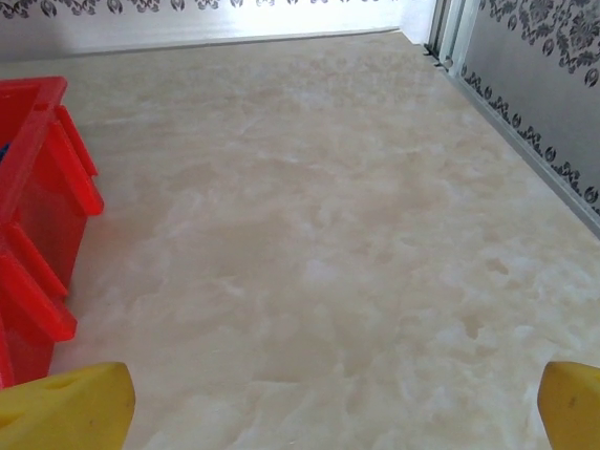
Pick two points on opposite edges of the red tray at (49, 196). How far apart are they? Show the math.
True span ≈ 15.2 cm
Edge pixels: (51, 77), (51, 360)
Span in pixels = 360 - 77 = 283 px
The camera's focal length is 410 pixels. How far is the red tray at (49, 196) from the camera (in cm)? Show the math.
Depth = focal length · true span / span in pixels = 410 · 15.2 / 283 = 22.0 cm
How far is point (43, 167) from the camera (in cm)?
20.4
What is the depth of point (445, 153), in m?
0.33
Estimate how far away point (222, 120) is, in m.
0.35
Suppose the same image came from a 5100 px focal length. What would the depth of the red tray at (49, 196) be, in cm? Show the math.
Depth = focal length · true span / span in pixels = 5100 · 15.2 / 283 = 273.9 cm
